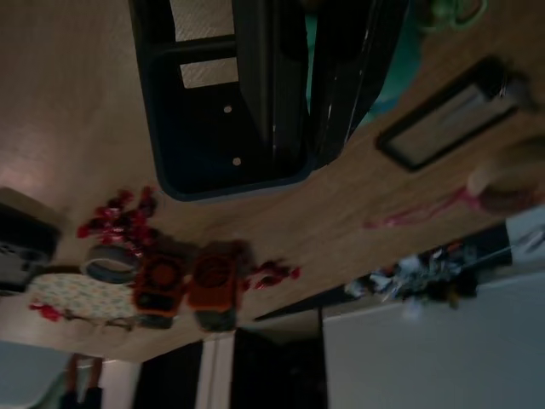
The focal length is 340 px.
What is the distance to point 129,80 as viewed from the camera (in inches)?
10.52

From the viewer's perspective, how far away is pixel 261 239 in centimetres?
45.4

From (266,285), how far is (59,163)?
0.34 metres

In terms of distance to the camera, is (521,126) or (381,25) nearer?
(381,25)

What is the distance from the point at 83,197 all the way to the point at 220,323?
239 mm

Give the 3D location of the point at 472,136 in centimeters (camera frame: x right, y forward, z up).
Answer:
(18.0, 30.8, 6.7)

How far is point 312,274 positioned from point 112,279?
310 mm

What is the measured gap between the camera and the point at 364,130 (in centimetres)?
30.3

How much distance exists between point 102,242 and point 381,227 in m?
0.37

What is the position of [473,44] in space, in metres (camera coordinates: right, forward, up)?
(0.142, 0.240, 0.118)

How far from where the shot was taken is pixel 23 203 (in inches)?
15.63

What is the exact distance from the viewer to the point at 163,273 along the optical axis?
1.524 ft

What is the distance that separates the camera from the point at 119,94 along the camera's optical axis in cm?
27.7

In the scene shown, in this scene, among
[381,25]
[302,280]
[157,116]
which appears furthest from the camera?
[302,280]

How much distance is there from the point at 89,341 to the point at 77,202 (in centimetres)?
60.0

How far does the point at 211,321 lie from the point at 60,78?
33.4 cm

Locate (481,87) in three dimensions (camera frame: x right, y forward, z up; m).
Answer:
(0.162, 0.264, 0.096)

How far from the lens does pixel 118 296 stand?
59.5 cm

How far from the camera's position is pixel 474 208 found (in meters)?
0.40

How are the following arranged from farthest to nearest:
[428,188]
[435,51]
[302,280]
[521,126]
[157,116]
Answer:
[302,280], [428,188], [521,126], [435,51], [157,116]

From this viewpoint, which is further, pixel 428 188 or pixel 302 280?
pixel 302 280

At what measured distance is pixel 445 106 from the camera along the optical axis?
0.28 metres

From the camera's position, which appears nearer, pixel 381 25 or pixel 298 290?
pixel 381 25
